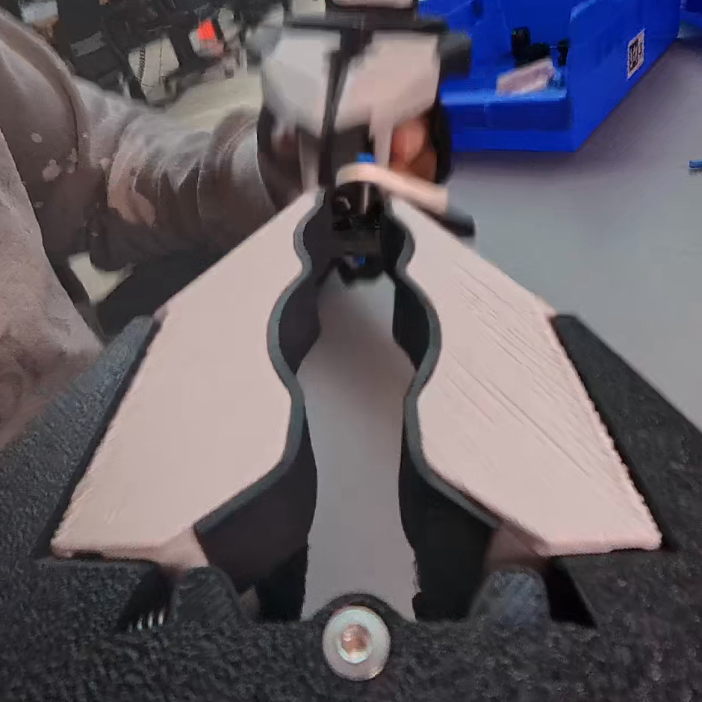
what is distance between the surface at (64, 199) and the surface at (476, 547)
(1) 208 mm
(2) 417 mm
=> 2
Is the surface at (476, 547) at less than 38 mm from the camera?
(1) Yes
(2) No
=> 2
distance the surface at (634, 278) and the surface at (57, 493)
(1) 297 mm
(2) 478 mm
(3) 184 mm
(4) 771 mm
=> 1
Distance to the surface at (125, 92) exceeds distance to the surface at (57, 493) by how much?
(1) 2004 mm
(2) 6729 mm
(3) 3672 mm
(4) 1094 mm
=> 3
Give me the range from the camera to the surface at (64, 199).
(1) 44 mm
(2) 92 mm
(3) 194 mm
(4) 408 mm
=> 4
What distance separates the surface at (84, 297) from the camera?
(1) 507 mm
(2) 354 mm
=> 1
